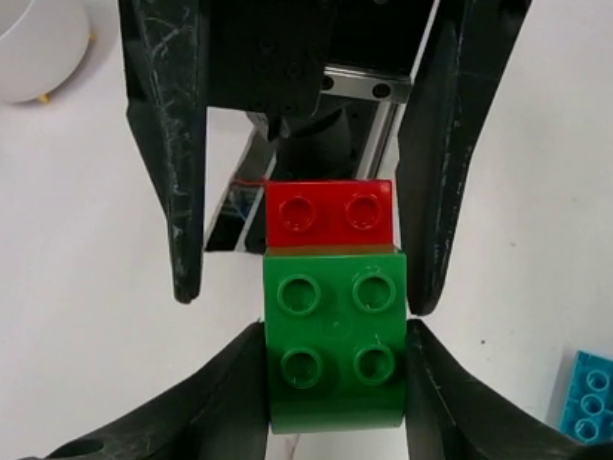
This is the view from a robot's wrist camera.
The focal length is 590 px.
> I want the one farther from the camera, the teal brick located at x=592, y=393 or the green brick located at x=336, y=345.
The teal brick is further away.
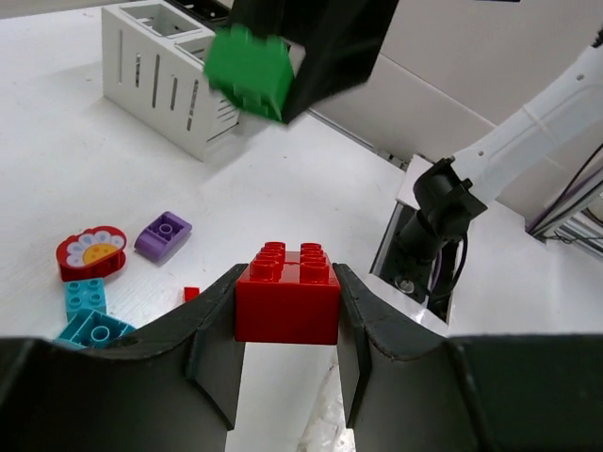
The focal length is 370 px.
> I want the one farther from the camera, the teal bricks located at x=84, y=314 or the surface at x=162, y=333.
The teal bricks located at x=84, y=314 is further away.
